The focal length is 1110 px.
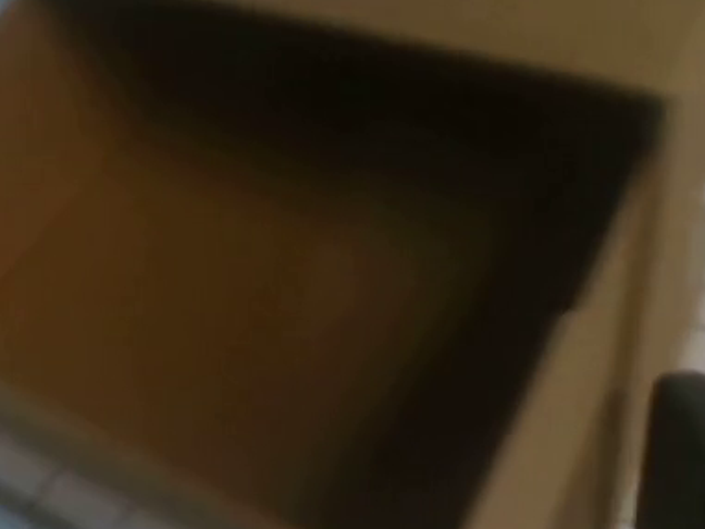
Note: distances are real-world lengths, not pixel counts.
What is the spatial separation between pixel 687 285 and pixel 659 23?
0.591ft

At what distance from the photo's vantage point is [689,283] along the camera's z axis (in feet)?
1.800

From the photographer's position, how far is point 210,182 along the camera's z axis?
524 mm

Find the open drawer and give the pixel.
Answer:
(180, 304)

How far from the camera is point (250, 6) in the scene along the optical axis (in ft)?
1.385

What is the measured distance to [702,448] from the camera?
94mm

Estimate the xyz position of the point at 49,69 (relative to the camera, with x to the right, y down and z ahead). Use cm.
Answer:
(-13.6, -8.8, 49.6)

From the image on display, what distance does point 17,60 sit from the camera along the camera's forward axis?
48.1cm

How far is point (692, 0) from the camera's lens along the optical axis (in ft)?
1.327

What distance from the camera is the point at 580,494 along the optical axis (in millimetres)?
516

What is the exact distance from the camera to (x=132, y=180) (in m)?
0.534

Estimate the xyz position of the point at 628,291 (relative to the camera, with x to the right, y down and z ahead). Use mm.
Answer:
(104, 10, 431)
